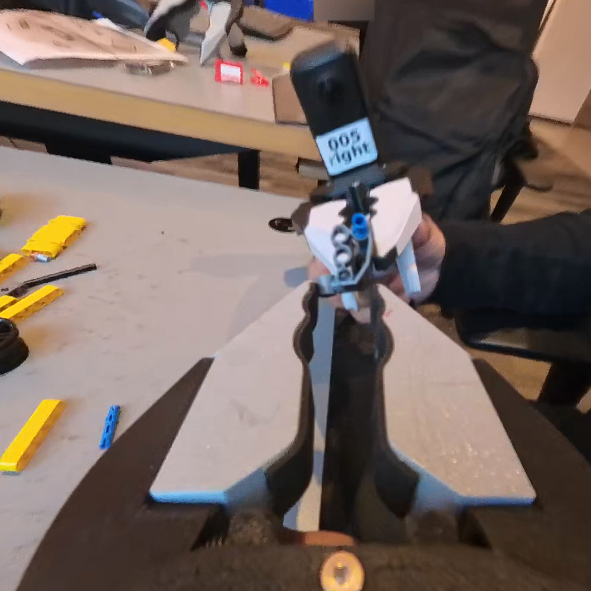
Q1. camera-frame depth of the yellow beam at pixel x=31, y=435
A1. The camera is separated from the yellow beam at pixel x=31, y=435 by 7.9 in.

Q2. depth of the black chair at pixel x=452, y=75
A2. The camera is separated from the black chair at pixel x=452, y=75 by 31.6 in.

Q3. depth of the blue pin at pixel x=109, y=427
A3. The camera is separated from the blue pin at pixel x=109, y=427 by 8.2 in.

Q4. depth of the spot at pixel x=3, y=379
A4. The camera is separated from the spot at pixel x=3, y=379 by 9.3 in.

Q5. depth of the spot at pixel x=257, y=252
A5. The camera is separated from the spot at pixel x=257, y=252 by 14.5 in.

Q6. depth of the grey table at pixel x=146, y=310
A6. The camera is separated from the grey table at pixel x=146, y=310 by 11.5 in.

